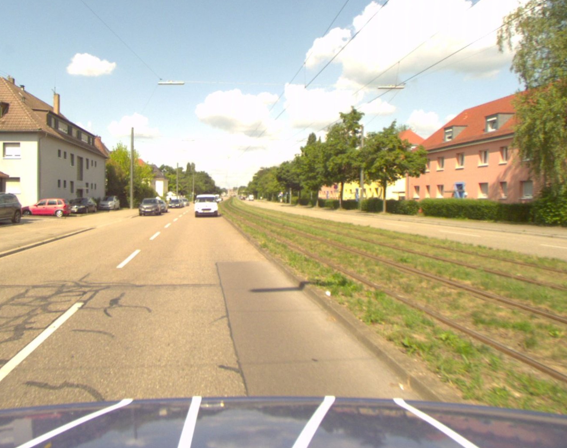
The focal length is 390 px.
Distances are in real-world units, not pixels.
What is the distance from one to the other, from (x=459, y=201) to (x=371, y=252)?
30.7 metres

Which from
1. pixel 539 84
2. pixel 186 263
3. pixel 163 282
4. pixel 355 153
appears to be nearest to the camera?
pixel 163 282

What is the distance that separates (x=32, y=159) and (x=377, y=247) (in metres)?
26.3

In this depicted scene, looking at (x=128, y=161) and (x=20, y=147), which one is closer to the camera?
(x=20, y=147)

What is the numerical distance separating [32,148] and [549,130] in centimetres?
3333

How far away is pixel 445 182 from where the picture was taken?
43.8 meters

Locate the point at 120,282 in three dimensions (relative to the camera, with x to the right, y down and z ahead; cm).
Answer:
(-327, 118, 735)

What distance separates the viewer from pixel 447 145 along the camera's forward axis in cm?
4443

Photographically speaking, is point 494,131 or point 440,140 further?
point 440,140

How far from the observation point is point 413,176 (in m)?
40.8

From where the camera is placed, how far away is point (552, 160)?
2817cm

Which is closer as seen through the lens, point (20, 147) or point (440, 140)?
point (20, 147)

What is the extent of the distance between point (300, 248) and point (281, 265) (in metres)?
4.46

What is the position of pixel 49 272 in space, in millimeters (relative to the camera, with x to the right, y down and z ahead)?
(-5358, 1145, 8110)

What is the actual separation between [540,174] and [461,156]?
14102 mm

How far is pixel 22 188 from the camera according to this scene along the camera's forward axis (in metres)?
27.1

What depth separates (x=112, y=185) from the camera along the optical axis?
50.1 meters

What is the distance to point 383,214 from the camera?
47987 mm

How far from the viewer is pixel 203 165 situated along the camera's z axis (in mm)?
76528

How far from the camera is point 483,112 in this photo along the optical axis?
45.0 metres

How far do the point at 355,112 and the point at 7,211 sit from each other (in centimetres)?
4465

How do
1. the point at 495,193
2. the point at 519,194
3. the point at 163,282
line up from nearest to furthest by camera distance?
the point at 163,282 < the point at 519,194 < the point at 495,193

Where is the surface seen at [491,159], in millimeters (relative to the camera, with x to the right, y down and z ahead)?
(16629, -5572, 37450)
